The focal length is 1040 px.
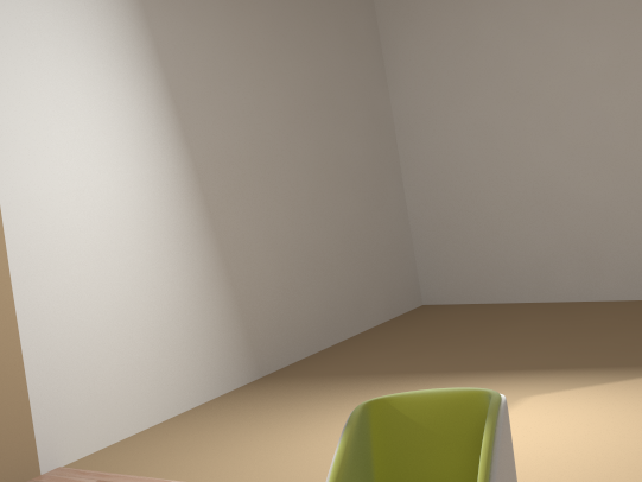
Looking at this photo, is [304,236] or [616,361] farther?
[304,236]

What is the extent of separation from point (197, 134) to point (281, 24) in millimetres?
1092

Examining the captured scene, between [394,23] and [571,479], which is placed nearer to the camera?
[571,479]

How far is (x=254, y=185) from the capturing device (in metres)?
6.43

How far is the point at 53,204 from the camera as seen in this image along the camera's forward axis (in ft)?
17.5

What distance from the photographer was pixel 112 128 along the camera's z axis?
561 centimetres

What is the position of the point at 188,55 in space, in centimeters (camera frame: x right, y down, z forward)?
(-78, -108, 605)

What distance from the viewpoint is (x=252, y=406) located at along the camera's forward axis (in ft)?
19.0

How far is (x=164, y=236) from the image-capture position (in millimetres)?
5875

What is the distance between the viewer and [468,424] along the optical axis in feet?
7.82

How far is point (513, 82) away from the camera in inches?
271

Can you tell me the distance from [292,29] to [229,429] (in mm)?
2670

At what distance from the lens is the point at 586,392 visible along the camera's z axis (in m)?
4.98

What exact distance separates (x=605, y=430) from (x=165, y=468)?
1988 mm

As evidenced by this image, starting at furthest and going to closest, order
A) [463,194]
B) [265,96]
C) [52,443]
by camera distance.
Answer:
1. [463,194]
2. [265,96]
3. [52,443]

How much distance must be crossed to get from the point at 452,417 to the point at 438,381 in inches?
129

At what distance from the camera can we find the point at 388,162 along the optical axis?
24.6 ft

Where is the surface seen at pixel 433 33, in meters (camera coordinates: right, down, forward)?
(0.79, -1.45, 7.21)

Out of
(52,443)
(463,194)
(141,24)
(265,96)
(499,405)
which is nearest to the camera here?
(499,405)

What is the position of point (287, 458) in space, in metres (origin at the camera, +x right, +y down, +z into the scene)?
(-0.14, 0.95, 4.82)

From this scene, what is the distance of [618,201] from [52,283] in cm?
349

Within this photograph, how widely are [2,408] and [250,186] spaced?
200cm

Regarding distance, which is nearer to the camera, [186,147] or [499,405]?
[499,405]
